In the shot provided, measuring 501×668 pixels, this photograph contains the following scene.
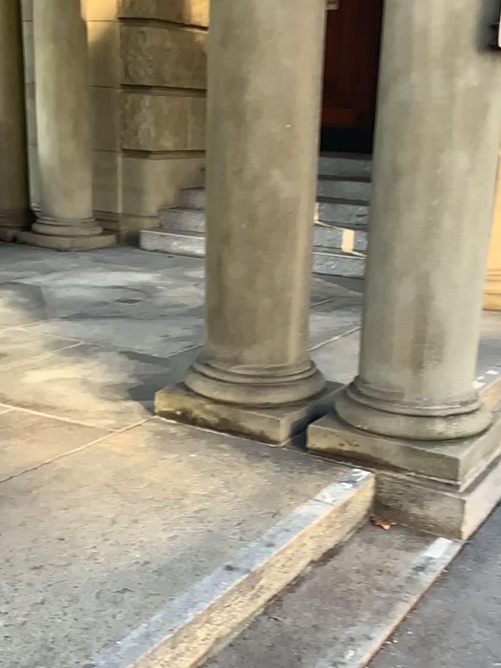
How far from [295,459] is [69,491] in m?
0.81

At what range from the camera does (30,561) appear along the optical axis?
8.09 feet

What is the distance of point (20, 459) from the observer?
10.4 feet

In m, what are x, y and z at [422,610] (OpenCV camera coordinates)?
(0.50, 0.80, 2.65)

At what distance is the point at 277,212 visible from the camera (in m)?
3.44

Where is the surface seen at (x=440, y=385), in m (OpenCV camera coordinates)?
(0.66, 0.18, 3.23)

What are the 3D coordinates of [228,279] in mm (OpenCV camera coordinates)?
(-80, -202, 3511)

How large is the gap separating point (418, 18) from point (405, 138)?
1.19 feet

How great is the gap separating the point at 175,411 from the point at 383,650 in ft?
4.56

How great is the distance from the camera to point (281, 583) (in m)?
2.68

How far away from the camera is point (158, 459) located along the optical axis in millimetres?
3196

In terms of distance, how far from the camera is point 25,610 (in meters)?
2.23

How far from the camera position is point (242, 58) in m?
3.30

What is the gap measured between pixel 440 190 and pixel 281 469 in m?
1.07

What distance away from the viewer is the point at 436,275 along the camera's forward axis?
3145mm

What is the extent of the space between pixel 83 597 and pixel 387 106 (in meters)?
1.83

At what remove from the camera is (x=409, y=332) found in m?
3.21
